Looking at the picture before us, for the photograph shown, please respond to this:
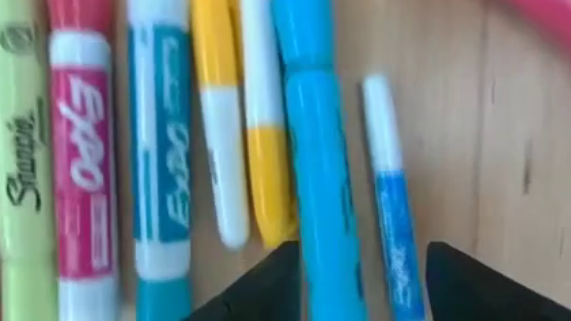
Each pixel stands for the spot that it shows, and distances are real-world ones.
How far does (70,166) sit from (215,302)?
0.277 feet

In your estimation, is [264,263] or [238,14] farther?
[238,14]

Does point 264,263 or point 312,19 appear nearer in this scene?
point 264,263

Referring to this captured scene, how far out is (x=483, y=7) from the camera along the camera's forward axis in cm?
13.8

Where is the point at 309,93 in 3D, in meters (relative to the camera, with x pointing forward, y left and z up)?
(0.130, -0.007, 0.020)

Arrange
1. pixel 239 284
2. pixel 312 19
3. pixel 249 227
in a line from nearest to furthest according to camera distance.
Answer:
pixel 239 284 < pixel 312 19 < pixel 249 227

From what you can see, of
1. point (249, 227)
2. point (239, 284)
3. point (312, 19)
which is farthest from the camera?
point (249, 227)

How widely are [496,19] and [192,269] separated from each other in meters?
0.130

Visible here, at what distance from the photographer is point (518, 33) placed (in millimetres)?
137

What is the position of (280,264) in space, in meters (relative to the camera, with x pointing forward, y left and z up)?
(0.090, 0.001, -0.021)

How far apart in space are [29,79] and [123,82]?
26mm

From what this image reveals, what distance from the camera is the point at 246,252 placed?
0.150 metres

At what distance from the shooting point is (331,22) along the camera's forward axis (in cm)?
13.0

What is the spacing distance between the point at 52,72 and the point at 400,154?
10.8 centimetres

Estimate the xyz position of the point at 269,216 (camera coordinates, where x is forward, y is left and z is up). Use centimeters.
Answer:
(13.8, 0.5, -1.8)

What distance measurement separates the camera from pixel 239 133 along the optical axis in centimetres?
14.0

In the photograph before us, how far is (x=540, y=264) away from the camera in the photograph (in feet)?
0.458

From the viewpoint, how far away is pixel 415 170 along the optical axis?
0.468 feet

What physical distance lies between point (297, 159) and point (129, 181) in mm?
58

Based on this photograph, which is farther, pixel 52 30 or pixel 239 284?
pixel 52 30

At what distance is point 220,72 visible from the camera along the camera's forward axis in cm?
13.7

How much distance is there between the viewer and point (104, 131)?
5.47 inches

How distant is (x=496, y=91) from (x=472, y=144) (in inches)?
0.74
